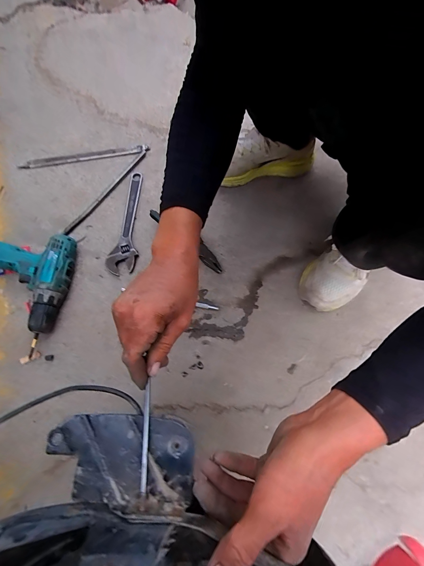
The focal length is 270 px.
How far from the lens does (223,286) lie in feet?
1.808

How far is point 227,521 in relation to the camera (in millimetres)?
234

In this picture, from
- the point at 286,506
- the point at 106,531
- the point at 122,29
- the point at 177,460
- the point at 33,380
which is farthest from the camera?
the point at 122,29

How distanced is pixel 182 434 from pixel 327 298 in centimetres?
37.9

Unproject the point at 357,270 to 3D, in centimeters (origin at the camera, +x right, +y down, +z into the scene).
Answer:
(27.4, -2.4, 51.1)

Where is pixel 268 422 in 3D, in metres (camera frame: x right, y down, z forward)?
(0.101, 0.249, 0.483)

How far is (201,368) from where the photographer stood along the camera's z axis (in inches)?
19.93

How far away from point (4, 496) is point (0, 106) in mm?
825

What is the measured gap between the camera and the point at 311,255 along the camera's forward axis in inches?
22.92

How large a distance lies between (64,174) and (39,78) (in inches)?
12.51

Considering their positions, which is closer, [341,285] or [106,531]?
[106,531]

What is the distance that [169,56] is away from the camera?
2.444 ft

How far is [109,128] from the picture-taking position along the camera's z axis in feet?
2.170

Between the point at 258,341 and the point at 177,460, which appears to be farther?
the point at 258,341

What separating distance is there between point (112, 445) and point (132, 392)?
0.816 ft

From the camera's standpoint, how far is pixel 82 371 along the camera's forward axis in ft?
1.606

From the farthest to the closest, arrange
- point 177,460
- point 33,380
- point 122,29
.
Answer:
point 122,29 → point 33,380 → point 177,460

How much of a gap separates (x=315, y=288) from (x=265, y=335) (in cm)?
13.2

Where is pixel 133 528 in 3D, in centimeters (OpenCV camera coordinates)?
(-6.2, 19.3, 21.2)

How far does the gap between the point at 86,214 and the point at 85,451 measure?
1.560 ft

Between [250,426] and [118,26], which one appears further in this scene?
[118,26]

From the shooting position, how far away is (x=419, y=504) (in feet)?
1.489

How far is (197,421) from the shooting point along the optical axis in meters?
0.477
